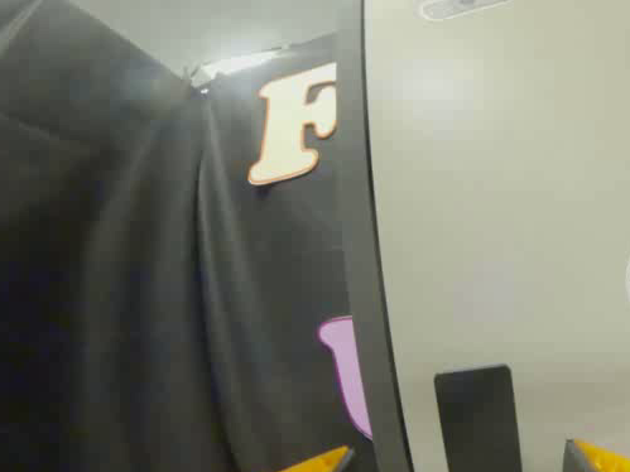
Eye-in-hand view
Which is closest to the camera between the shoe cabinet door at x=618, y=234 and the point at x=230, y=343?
The shoe cabinet door at x=618, y=234
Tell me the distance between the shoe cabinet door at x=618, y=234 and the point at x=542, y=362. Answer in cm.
Approximately 6.4 centimetres
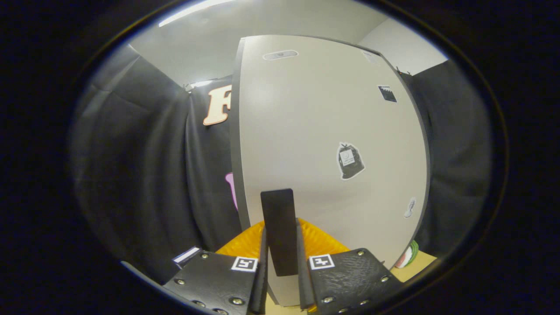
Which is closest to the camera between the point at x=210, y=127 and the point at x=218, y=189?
The point at x=218, y=189
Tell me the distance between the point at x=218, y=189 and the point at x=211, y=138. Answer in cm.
Approximately 22.1 centimetres
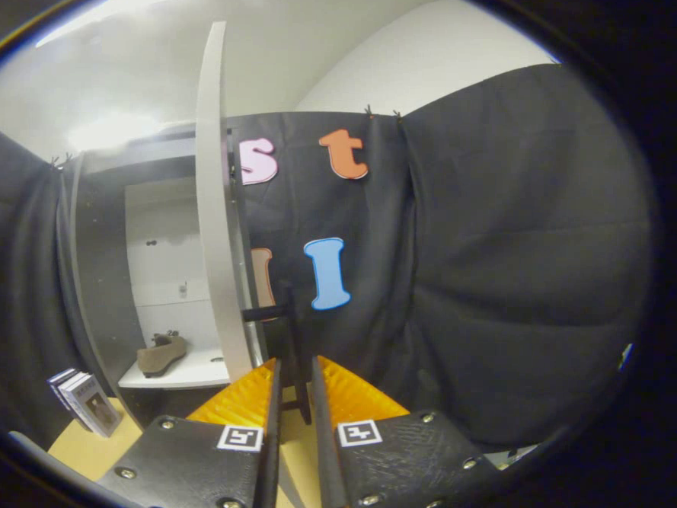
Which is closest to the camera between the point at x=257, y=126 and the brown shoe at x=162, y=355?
The brown shoe at x=162, y=355
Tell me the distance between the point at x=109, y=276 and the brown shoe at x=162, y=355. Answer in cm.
Approximately 26.8 centimetres
